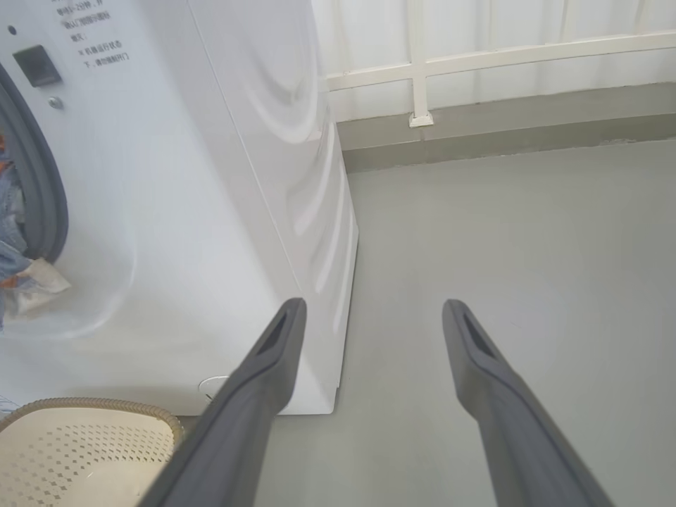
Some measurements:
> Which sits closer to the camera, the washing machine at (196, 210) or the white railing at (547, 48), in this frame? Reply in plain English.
Should be the washing machine.
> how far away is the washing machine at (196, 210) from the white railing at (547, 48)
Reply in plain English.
Just about 108.8 cm.
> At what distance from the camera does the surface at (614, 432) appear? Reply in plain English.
About 36.9 cm from the camera.
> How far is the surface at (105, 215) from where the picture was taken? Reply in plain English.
30.5 cm.
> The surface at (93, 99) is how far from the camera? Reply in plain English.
22.6 cm, roughly.
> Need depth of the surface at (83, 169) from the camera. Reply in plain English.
I'd say 28.1 cm.
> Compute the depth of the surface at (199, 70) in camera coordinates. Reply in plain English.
Maybe 23.8 cm.
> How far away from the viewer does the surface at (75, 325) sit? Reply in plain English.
It's about 39.6 cm away.
